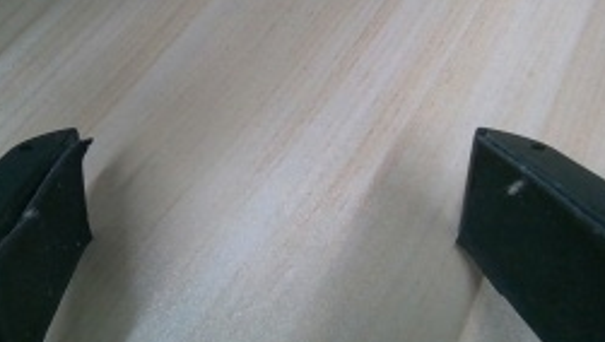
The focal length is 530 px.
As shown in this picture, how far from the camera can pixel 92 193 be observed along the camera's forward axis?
0.338 feet

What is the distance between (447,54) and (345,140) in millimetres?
37

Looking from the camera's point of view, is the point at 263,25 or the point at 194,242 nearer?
the point at 194,242

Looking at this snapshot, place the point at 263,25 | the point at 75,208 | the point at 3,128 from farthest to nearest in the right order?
the point at 263,25, the point at 3,128, the point at 75,208

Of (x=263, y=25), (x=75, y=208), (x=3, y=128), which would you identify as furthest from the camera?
(x=263, y=25)

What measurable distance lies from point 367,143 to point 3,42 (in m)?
0.09

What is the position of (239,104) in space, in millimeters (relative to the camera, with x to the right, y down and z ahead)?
(-14, -15, 117)

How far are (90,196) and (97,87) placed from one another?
27 millimetres

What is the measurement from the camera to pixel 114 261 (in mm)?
99

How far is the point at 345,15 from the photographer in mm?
132

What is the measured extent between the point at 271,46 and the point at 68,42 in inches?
1.93

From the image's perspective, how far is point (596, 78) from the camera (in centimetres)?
13.4

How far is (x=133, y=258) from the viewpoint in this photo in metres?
0.10

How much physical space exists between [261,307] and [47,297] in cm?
4.1

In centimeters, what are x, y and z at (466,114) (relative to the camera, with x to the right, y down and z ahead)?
(3.7, -1.3, 12.5)

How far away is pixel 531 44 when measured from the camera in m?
0.14

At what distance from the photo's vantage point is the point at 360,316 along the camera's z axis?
0.10m

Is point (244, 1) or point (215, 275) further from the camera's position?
point (244, 1)

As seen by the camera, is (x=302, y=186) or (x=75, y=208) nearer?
(x=75, y=208)

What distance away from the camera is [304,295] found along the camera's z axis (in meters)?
0.10

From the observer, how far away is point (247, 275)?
0.10 meters

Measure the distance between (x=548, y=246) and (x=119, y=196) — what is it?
2.96 inches

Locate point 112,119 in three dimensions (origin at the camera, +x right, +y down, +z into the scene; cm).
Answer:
(-4.2, -1.1, 11.1)
